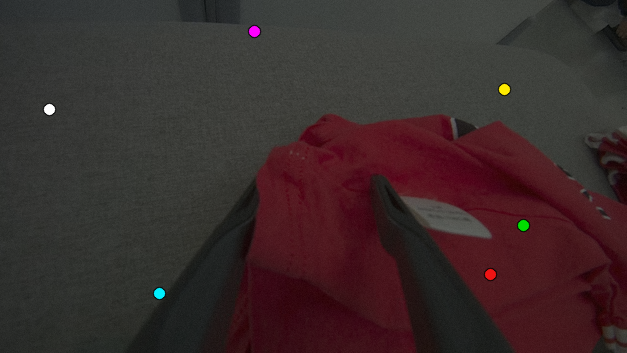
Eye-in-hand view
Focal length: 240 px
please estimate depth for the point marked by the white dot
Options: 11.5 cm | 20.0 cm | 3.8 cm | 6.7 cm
11.5 cm
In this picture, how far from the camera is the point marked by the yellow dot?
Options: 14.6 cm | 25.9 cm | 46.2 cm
25.9 cm
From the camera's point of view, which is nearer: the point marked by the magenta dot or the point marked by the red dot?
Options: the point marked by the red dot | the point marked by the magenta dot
the point marked by the red dot
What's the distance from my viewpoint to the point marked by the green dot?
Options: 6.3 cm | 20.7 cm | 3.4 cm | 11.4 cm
11.4 cm
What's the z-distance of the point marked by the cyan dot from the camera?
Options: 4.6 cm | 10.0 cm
10.0 cm
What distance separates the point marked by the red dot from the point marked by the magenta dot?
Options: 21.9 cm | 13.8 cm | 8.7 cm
21.9 cm
